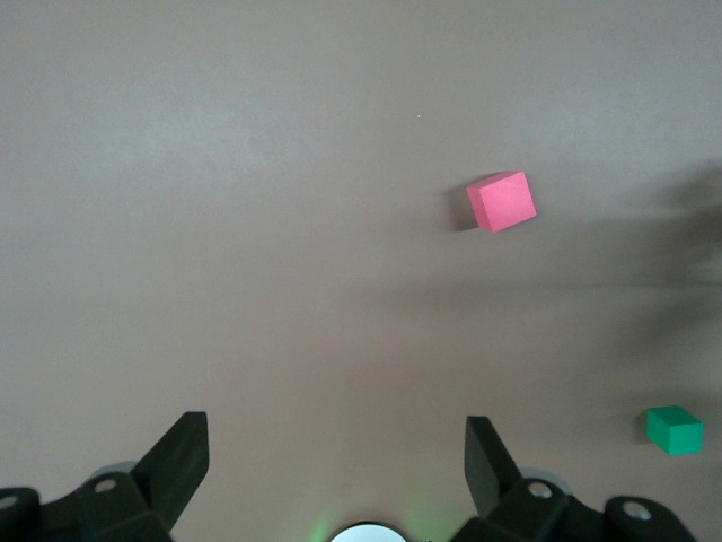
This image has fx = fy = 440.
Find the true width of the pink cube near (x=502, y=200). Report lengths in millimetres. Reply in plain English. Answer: Width-wise, the pink cube near (x=502, y=200) comes in at 73 mm.
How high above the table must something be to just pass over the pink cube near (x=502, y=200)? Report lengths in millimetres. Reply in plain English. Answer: The top of the pink cube near (x=502, y=200) is 60 mm above the table.
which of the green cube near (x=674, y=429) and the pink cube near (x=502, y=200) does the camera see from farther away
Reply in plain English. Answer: Of the green cube near (x=674, y=429) and the pink cube near (x=502, y=200), the one farther from the camera is the green cube.
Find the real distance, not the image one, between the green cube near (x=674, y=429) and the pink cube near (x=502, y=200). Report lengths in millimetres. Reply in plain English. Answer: The 3D distance between the green cube near (x=674, y=429) and the pink cube near (x=502, y=200) comes to 439 mm.
